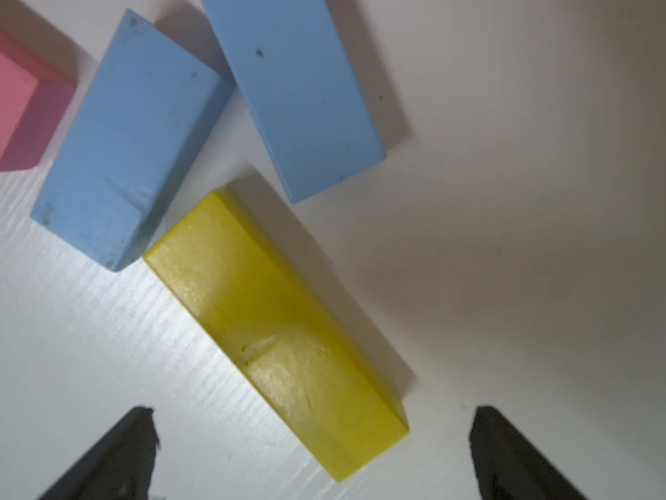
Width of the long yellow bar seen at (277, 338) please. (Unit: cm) 3.2 cm.
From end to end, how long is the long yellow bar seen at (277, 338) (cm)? 9.0 cm.
